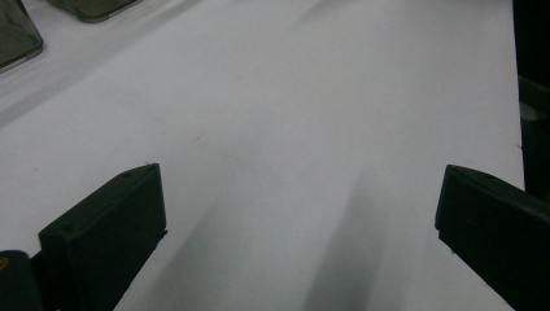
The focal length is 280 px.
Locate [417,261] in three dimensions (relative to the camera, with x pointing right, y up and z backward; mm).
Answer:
(62, -46, -123)

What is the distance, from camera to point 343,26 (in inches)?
8.81

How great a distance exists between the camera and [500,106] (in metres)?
0.20

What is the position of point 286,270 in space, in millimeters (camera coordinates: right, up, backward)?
(4, -45, -112)

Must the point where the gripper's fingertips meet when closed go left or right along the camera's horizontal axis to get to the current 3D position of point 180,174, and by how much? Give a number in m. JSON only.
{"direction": "left", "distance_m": 0.052}

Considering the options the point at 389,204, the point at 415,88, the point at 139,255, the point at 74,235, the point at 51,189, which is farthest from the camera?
the point at 415,88

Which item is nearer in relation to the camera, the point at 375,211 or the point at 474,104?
the point at 375,211

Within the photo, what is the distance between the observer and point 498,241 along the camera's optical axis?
0.07 meters

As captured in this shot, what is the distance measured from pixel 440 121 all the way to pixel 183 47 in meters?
0.17

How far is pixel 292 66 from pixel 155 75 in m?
0.09

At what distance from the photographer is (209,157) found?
0.14 m

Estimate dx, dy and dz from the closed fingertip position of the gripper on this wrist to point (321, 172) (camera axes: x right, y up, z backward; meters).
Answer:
(0.013, -0.001, -0.027)

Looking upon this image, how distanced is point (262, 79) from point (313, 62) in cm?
4.1

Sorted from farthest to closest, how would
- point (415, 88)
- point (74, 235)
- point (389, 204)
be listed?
point (415, 88) → point (389, 204) → point (74, 235)

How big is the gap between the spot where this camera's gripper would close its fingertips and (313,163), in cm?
3.1

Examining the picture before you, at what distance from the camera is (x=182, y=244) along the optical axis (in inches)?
4.35

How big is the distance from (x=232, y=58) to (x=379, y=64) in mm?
105

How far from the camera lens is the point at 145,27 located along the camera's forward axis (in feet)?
0.60

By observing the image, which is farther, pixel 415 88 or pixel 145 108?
pixel 415 88

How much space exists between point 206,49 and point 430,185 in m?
0.15

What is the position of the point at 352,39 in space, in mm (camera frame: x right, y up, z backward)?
(59, 89, -215)

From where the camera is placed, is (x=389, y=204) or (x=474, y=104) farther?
(x=474, y=104)

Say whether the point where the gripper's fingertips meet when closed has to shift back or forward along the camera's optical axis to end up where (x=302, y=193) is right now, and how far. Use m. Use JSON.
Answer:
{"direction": "forward", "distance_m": 0.019}

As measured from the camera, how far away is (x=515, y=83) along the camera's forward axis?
217 millimetres

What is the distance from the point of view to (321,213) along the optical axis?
0.13m

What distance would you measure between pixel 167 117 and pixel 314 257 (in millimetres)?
99

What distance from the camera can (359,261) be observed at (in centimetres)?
11.8
